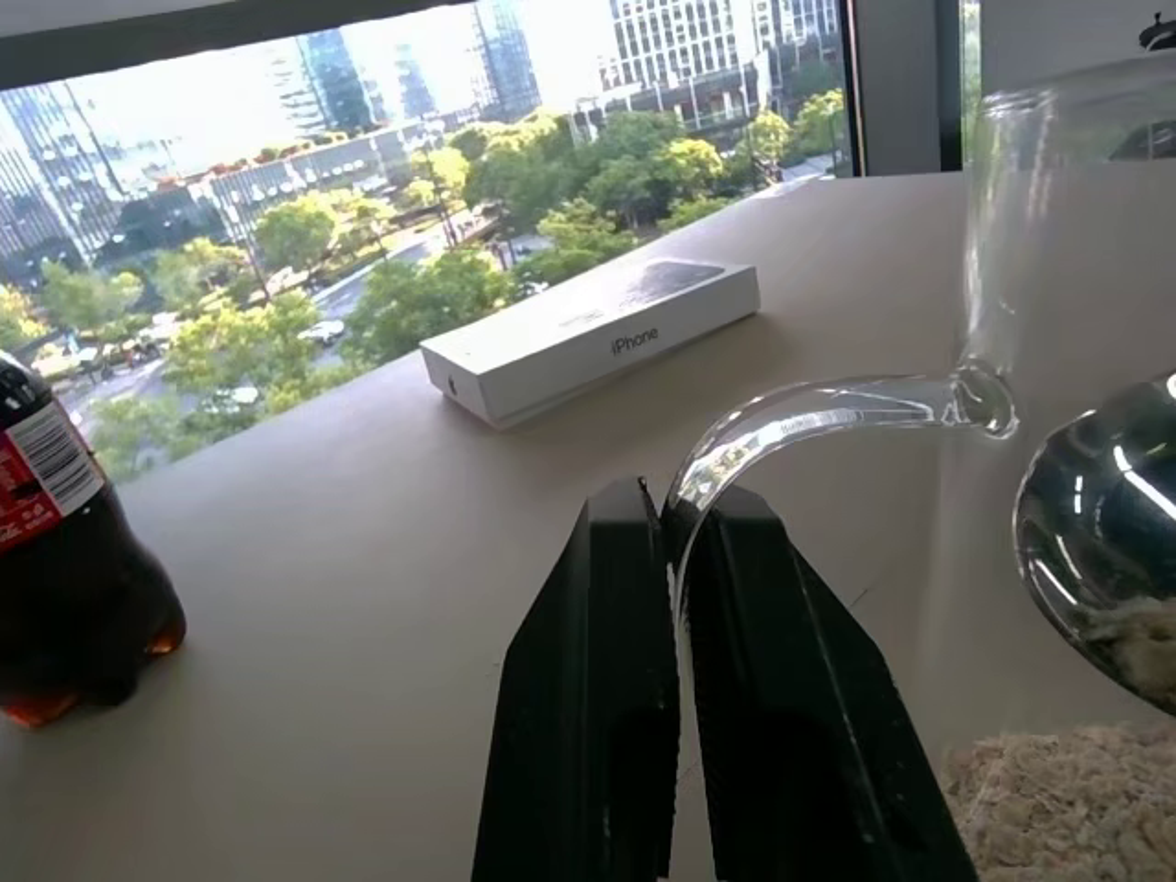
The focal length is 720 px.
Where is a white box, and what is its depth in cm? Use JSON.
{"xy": [508, 366], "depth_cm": 34.5}
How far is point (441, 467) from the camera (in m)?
0.335
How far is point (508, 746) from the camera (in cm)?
6.1
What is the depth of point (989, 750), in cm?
13.5
